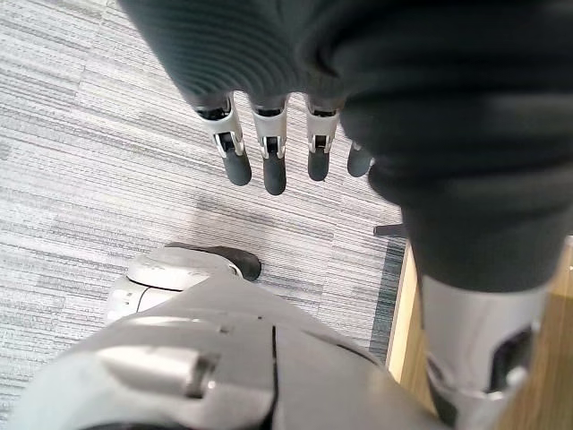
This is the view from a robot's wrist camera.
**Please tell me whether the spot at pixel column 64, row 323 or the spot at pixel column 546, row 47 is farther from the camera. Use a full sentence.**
As for the spot at pixel column 64, row 323 and the spot at pixel column 546, row 47, the farther away is the spot at pixel column 64, row 323.

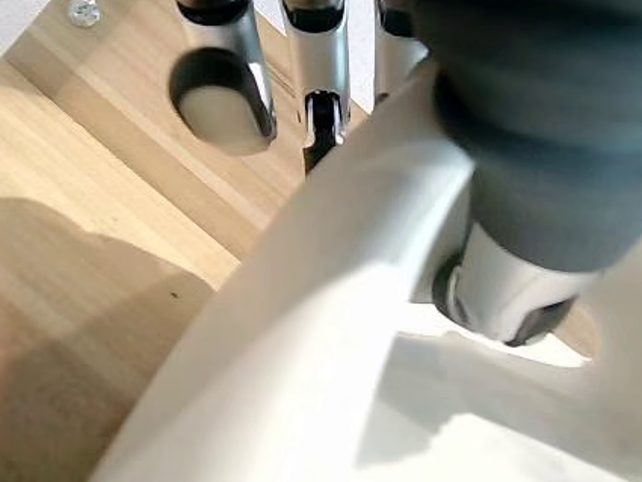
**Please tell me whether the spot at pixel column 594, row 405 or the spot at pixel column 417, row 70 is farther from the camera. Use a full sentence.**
As for the spot at pixel column 594, row 405 and the spot at pixel column 417, row 70, the farther away is the spot at pixel column 594, row 405.

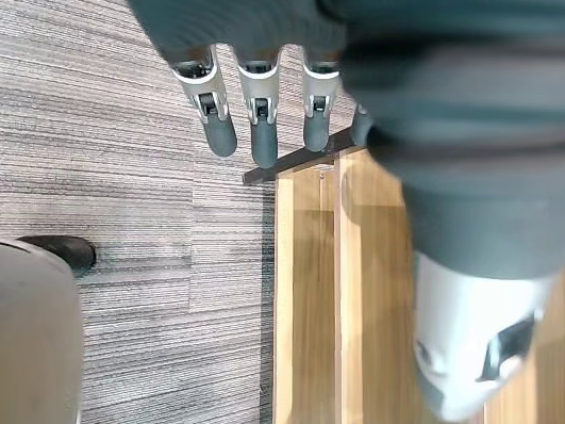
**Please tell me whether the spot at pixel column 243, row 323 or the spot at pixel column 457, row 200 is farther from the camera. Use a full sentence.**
As for the spot at pixel column 243, row 323 and the spot at pixel column 457, row 200, the farther away is the spot at pixel column 243, row 323.

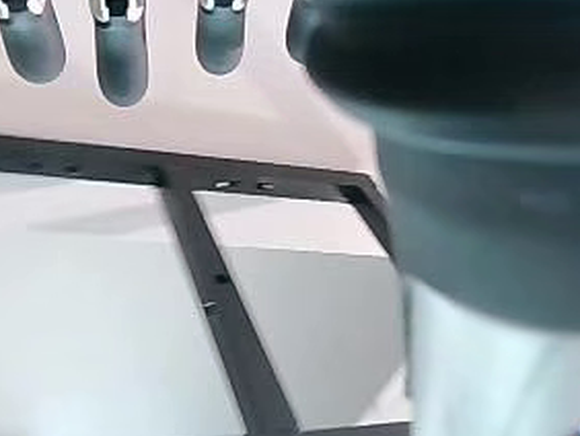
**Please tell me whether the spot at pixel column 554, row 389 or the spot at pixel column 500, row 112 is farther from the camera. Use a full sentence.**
As for the spot at pixel column 554, row 389 and the spot at pixel column 500, row 112, the farther away is the spot at pixel column 554, row 389.

